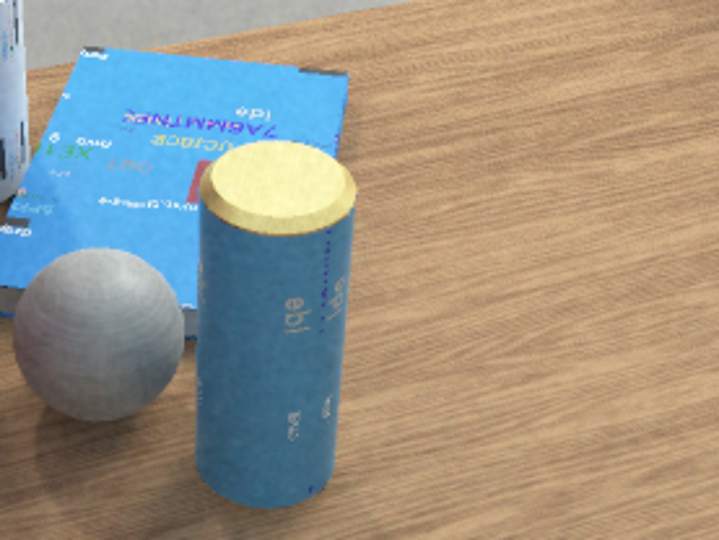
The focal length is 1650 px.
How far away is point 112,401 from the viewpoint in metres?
0.615

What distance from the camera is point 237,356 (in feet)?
1.867

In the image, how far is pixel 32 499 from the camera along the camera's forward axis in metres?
0.611

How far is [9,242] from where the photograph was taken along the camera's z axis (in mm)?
705

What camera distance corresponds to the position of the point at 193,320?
686 mm

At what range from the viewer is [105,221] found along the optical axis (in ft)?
2.368

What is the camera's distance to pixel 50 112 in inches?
32.31

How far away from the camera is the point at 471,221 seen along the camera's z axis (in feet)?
2.529
